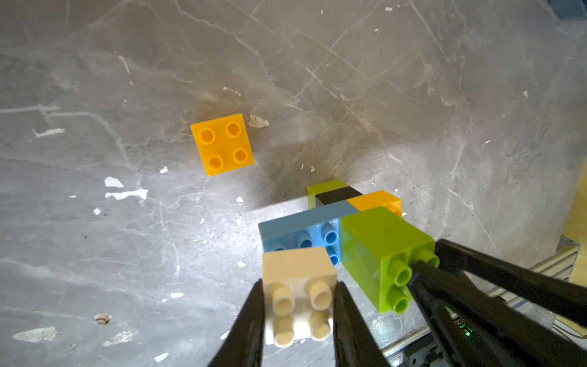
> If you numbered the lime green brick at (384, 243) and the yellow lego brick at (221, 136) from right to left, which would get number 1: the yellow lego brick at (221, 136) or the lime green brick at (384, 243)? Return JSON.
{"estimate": "the lime green brick"}
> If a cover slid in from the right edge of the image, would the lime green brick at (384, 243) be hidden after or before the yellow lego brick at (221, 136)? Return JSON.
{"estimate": "before"}
